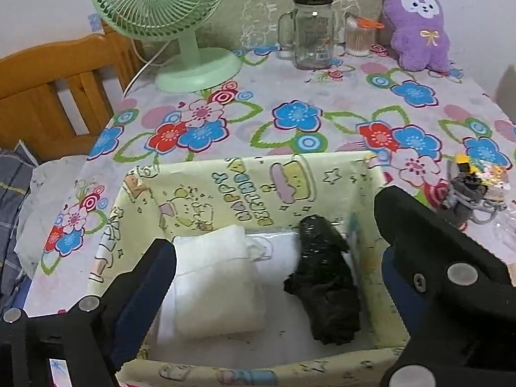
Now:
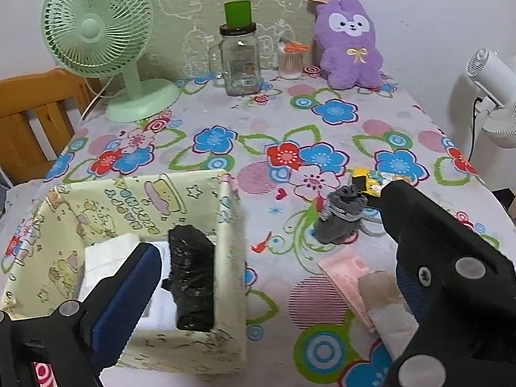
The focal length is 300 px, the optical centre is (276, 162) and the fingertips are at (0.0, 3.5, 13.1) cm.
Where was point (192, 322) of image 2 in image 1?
[339, 332]
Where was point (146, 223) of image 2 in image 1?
[259, 213]
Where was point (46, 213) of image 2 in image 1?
[125, 205]
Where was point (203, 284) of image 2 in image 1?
[342, 284]
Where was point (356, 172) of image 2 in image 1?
[458, 158]
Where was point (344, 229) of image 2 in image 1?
[462, 217]
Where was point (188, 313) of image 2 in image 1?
[331, 322]
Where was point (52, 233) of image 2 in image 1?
[132, 231]
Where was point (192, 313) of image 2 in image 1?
[336, 321]
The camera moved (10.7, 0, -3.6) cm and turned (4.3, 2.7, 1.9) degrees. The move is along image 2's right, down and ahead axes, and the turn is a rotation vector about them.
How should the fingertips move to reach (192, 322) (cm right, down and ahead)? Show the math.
In image 1: (339, 332)
Lens distortion: too large to triangulate
Estimated depth ≈ 21.3 cm
Right of the camera ≈ -6.9 cm
Down from the camera ≈ 13.1 cm
From the fingertips = (right, down, depth) - fingertips = (-6.9, 13.1, 21.3) - (0.0, 3.5, 13.1) = (-6.9, 9.6, 8.2) cm
Between the fingers? no
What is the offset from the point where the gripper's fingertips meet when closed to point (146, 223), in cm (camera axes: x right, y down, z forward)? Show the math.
In image 1: (259, 213)
Lens distortion: too large to triangulate
Estimated depth ≈ 28.1 cm
Right of the camera ≈ -13.3 cm
Down from the camera ≈ 6.2 cm
From the fingertips = (right, down, depth) - fingertips = (-13.3, 6.2, 28.1) - (0.0, 3.5, 13.1) = (-13.3, 2.7, 15.0) cm
Between the fingers? no
